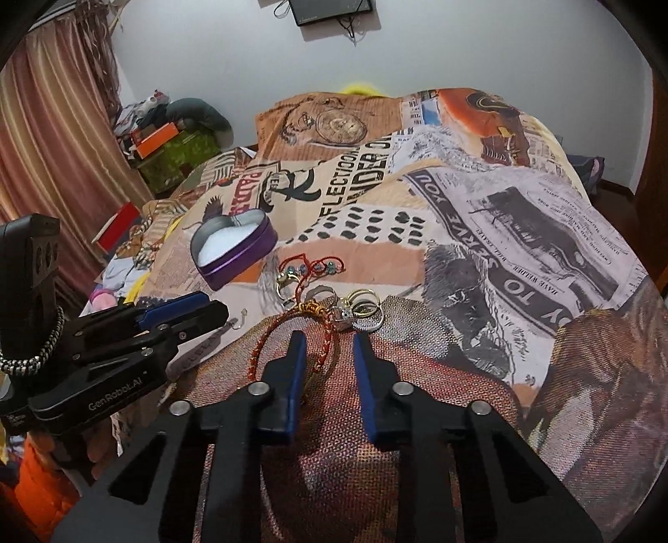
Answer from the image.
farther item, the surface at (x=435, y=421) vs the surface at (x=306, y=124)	The surface at (x=306, y=124)
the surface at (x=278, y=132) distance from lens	56.3 centimeters
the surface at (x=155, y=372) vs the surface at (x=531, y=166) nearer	The surface at (x=155, y=372)
